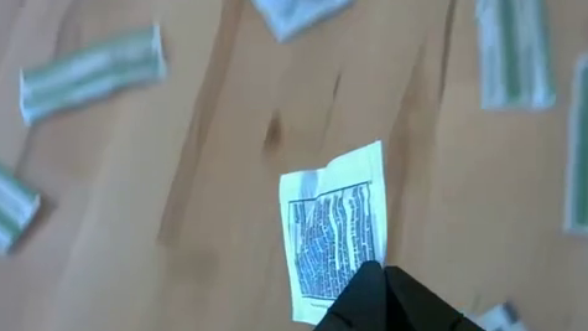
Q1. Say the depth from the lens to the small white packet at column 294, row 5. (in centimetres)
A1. I'd estimate 22.7 cm.

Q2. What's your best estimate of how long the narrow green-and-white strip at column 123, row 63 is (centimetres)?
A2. 8.9 cm end to end.

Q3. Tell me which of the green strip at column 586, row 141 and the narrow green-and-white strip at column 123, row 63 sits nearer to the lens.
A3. The green strip is nearer.

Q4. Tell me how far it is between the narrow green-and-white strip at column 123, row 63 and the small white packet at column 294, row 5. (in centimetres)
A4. Somewhere around 10.4 cm.

